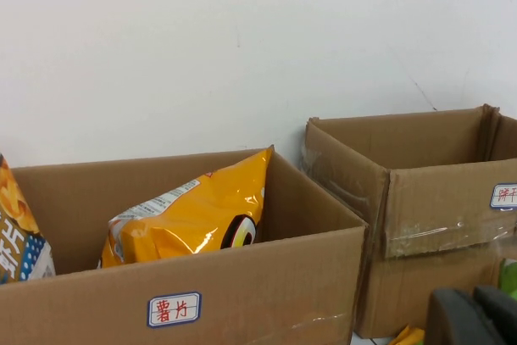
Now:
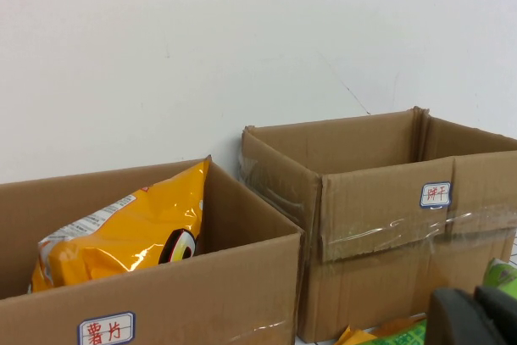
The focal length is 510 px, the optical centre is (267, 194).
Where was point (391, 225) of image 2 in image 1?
[458, 224]
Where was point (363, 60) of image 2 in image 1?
[433, 54]
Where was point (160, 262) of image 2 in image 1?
[222, 246]
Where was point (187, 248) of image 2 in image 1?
[248, 234]
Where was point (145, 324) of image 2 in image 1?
[210, 305]
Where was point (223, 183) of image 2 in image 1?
[285, 173]
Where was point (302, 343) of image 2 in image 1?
[359, 338]
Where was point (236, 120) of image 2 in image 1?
[299, 111]
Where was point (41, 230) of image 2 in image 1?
[112, 210]
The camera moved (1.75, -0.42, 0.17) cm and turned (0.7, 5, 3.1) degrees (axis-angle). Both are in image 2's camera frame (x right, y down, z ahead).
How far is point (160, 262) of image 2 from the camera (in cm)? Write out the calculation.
In image 1: (222, 246)
Lens distortion: small
With the camera's turn undone = (222, 246) rotated by (-0.7, -5, -3.1) degrees = (180, 257)
Parallax in x = 180 - 160 = 20 px
Pixels from centre = 180 - 267 = -87 px
Depth = (focal length * move right - pixels from centre * move ahead) / parallax = (510 * 1.75 - (-87) * 0.17) / 20 = (892.5 - (-14.79)) / 20 = 907.29 / 20 = 45.4 cm
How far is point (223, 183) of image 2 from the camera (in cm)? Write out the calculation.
In image 1: (285, 173)
Lens distortion: small
With the camera's turn undone = (285, 173) rotated by (-0.7, -5, -3.1) degrees = (239, 179)
Parallax in x = 239 - 223 = 16 px
Pixels from centre = 239 - 267 = -28 px
Depth = (focal length * move right - pixels from centre * move ahead) / parallax = (510 * 1.75 - (-28) * 0.17) / 16 = (892.5 - (-4.76)) / 16 = 897.26 / 16 = 56.1 cm
